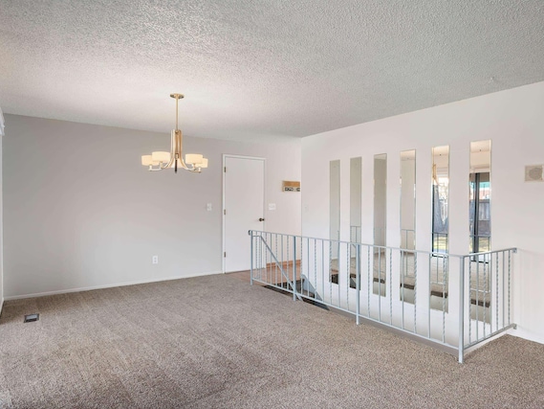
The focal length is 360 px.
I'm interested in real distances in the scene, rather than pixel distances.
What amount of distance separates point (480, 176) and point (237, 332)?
9.35ft

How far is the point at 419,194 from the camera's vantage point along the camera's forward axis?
13.5 ft

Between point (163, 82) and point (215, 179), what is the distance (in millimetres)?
2905

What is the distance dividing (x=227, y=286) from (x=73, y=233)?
2.21 m

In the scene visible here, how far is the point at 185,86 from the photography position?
330 cm

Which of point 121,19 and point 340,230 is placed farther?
point 340,230

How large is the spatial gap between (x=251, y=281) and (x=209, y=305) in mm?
1152

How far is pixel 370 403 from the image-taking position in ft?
7.20

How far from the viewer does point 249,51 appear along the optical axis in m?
2.54

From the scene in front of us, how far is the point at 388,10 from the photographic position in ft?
6.48

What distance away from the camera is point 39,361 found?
2.76 meters

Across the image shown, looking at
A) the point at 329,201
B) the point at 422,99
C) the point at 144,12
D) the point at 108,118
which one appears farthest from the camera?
the point at 329,201

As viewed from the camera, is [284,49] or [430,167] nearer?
[284,49]

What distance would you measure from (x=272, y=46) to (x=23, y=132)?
3709mm

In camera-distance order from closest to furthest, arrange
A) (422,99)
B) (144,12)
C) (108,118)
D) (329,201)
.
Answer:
(144,12), (422,99), (108,118), (329,201)

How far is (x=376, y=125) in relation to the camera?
4.65m

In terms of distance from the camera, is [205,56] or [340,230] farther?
[340,230]

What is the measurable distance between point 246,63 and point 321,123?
2210mm

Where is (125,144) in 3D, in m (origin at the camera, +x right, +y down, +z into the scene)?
(-2.13, -0.88, 5.17)

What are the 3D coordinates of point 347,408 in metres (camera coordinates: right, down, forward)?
(0.46, 1.23, 2.15)

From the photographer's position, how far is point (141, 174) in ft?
17.4

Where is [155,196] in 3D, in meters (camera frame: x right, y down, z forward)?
(-1.78, -0.12, 5.42)

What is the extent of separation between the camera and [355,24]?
214 centimetres
